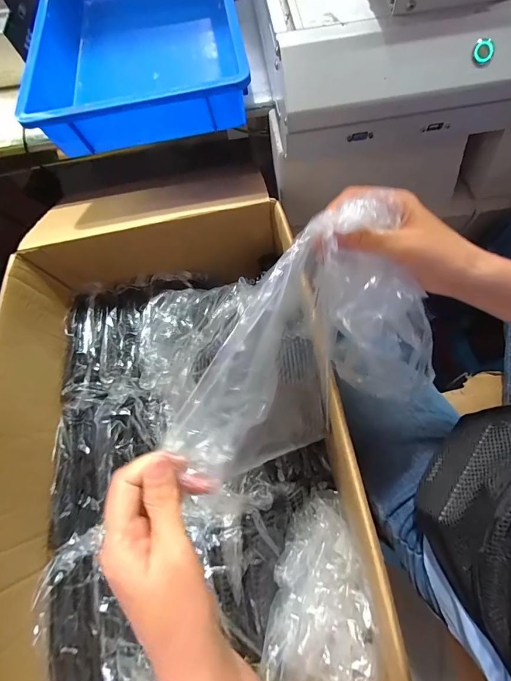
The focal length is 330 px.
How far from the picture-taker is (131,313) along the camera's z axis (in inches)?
24.01

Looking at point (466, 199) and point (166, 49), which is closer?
point (166, 49)

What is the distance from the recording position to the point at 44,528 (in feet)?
1.74

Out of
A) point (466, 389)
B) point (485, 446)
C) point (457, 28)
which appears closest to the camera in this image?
point (457, 28)

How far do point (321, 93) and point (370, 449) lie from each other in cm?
43.4

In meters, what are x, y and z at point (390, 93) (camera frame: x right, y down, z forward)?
(0.135, -0.248, 0.280)

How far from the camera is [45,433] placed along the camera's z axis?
54.7 cm

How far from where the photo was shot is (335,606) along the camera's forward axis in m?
0.41

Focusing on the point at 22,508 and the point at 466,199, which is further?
the point at 466,199

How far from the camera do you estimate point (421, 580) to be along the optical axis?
0.45 meters

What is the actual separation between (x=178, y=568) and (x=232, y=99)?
468mm

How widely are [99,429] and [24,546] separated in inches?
5.94

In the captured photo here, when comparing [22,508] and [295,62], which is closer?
[295,62]

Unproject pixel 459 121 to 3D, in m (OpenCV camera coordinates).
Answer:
(0.235, -0.253, 0.321)

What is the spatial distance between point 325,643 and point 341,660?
20mm

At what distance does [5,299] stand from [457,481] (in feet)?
2.00

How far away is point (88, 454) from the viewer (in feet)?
1.85

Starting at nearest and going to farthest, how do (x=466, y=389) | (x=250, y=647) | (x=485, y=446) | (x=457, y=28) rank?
(x=457, y=28), (x=485, y=446), (x=250, y=647), (x=466, y=389)

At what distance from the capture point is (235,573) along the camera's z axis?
19.37 inches

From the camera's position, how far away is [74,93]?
1.544 ft

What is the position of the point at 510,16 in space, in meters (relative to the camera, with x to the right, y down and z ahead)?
(0.243, -0.309, 0.245)

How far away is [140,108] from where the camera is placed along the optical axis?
38.1 cm

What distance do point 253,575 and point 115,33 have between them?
882mm
